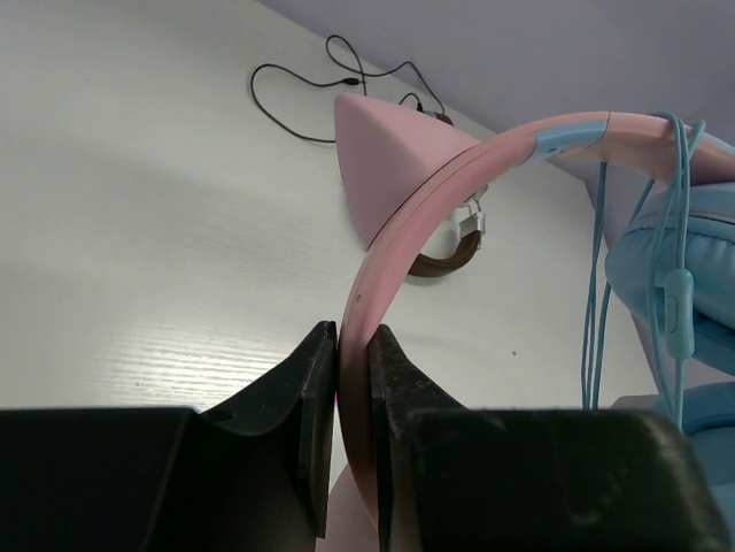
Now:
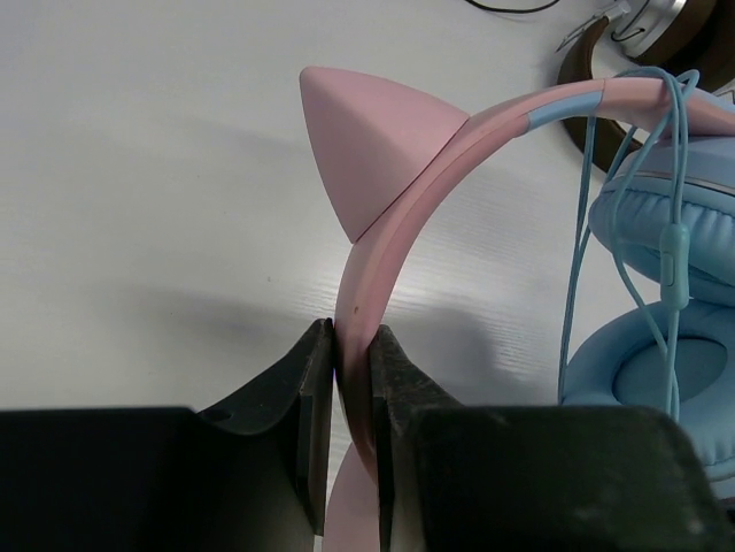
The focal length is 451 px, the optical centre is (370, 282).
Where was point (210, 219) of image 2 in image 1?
[78, 337]
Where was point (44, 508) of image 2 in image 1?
on the gripper
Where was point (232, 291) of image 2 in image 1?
[105, 401]
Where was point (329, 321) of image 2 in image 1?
on the gripper
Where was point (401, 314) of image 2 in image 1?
hidden
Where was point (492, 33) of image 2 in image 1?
[307, 157]
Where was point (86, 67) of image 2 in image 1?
out of view
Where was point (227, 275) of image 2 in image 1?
[99, 387]
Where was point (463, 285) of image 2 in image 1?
hidden
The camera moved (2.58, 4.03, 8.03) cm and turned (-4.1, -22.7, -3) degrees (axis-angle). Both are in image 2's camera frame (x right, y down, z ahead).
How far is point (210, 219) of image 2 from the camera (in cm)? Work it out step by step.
Same point in image 1: (78, 337)
Lens distortion: small
Without the rotation = (78, 337) rotated by (4.1, 22.7, 3) degrees = (288, 290)
Parallax in x = 288 - 210 = 78 px
Pixels from centre = 288 - 370 = -82 px
Depth = (focal length * move right - pixels from centre * move ahead) / parallax = (451 * 2.58 - (-82) * 8.03) / 78 = (1163.58 - (-658.46)) / 78 = 1822.04 / 78 = 23.4 cm
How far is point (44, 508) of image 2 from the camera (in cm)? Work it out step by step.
Same point in image 1: it moves with the camera, so can't triangulate
Estimated depth: about 3.0 cm
